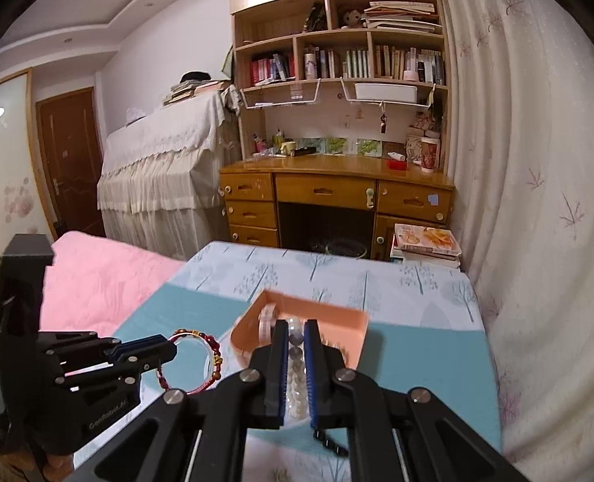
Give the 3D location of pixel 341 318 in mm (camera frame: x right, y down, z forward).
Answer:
(70, 121, 366)

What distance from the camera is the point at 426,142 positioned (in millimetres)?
1015

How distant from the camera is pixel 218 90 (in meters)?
1.26

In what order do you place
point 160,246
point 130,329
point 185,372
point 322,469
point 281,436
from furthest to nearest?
point 160,246
point 130,329
point 185,372
point 281,436
point 322,469

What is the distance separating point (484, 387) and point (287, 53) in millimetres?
1721

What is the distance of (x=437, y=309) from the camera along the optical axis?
0.39 m

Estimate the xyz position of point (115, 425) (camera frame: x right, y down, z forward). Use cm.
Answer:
(-26.2, 25.6, 20.2)

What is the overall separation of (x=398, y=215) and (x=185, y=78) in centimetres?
165.7

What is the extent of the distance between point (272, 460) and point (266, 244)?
123.9 centimetres

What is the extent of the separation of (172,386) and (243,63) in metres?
1.65

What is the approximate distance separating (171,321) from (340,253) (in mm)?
1104

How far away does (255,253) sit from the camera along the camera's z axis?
603 millimetres

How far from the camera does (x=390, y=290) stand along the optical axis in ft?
1.47

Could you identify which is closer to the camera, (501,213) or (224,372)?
(224,372)

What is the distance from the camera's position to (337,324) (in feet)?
1.23

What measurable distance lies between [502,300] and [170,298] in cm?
80.3

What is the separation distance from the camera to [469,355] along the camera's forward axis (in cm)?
28.6

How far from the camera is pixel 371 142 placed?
4.696 feet

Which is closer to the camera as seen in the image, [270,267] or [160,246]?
[270,267]

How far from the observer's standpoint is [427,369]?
28.4 cm

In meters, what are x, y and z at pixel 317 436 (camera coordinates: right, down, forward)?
(0.024, 0.219, 0.214)

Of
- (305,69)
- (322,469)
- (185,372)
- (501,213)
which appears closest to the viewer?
(322,469)

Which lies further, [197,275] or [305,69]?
[305,69]
